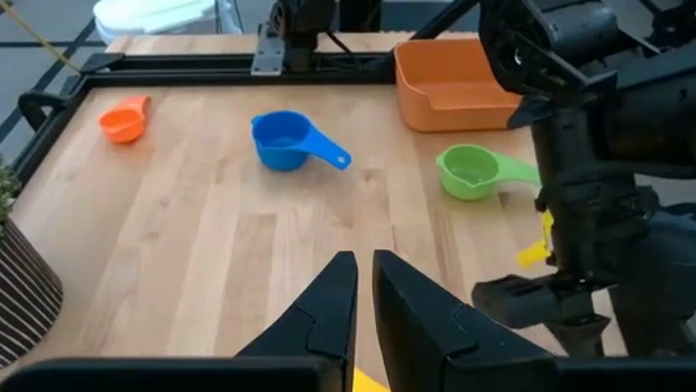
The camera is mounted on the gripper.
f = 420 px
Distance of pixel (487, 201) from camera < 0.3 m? no
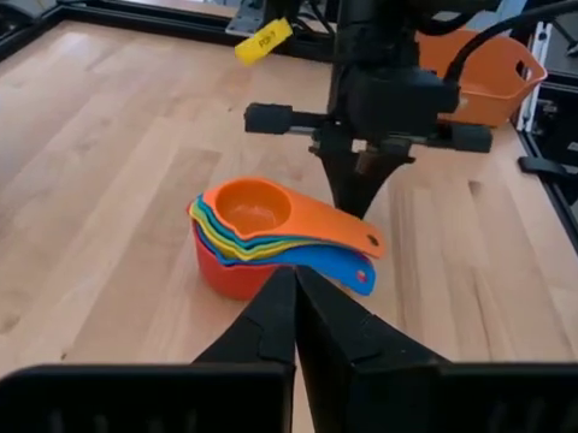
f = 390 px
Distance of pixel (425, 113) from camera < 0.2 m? no
